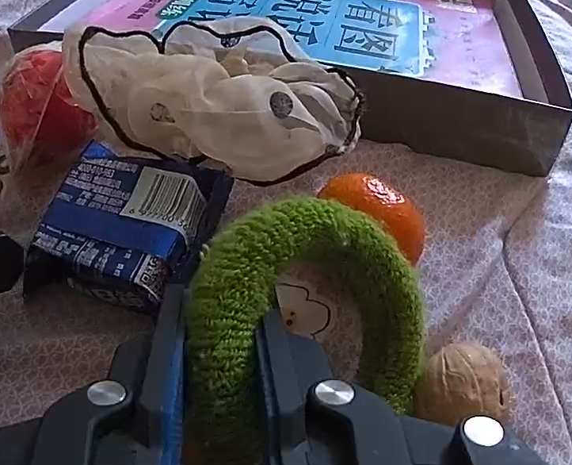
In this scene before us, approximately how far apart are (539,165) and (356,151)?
0.09 metres

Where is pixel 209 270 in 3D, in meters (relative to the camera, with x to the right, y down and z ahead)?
(-0.017, 0.009, 0.108)

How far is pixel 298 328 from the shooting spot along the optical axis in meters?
0.16

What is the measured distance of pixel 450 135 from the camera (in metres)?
0.21

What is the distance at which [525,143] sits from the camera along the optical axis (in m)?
0.20

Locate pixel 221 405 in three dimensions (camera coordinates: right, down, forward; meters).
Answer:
(-0.012, 0.036, 0.096)

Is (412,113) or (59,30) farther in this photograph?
(59,30)

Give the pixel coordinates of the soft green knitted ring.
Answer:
(306, 333)

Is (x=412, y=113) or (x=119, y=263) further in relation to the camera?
(x=412, y=113)

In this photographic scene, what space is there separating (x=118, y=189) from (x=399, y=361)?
10.8cm

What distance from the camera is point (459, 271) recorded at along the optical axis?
173mm

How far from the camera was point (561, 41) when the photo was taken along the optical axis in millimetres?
312

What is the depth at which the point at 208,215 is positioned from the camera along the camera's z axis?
0.17 metres

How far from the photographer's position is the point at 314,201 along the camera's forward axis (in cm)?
12.6

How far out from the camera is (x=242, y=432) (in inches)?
3.77

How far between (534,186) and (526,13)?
150 millimetres

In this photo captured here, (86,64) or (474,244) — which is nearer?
(86,64)

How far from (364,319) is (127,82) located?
10.0cm
